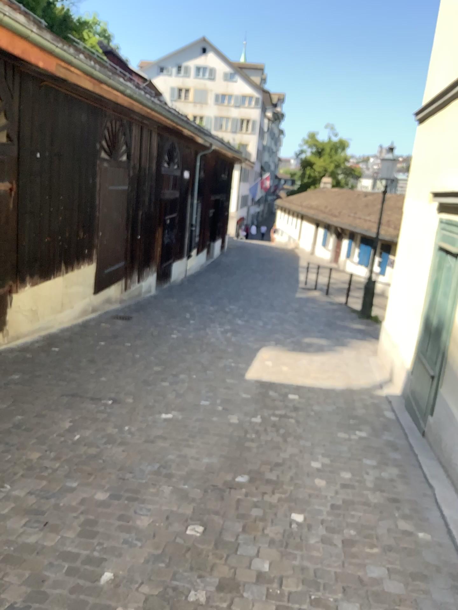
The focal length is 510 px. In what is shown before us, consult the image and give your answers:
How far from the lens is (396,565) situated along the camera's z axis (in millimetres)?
2576

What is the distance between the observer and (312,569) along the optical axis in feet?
8.11

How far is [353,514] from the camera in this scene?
10.0 ft

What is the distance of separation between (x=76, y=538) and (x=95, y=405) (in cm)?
211

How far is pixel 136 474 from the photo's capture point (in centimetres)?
334

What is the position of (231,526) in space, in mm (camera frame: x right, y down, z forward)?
(8, 1218, 2799)

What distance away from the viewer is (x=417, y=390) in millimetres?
4805

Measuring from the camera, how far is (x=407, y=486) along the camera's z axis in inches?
138

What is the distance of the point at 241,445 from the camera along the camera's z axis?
4.01 m

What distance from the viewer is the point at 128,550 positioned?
2.50 meters

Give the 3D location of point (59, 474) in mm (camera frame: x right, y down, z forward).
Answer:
(-1077, 1082, 3248)

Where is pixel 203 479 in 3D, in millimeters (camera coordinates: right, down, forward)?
(-178, 1150, 3359)

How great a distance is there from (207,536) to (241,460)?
3.50ft

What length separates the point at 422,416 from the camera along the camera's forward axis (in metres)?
4.54

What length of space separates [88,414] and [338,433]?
214 centimetres
